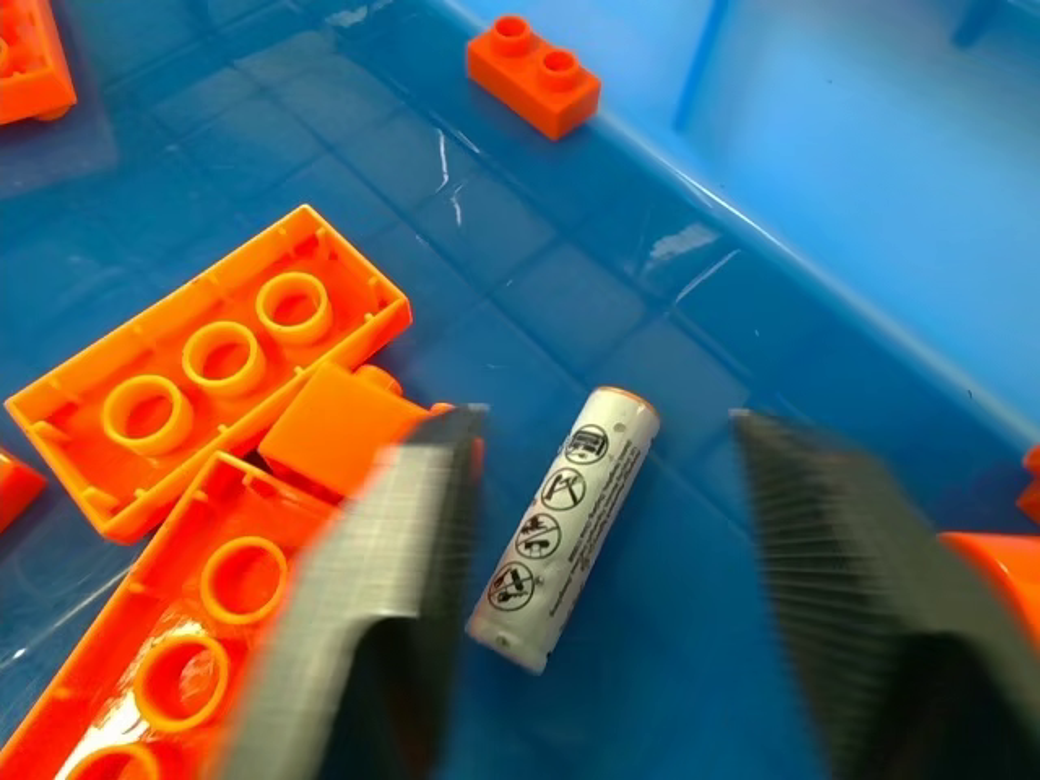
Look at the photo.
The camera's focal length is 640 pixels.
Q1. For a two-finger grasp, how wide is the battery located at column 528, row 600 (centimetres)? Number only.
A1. 1.4

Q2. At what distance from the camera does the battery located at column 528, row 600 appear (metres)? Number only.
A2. 0.107

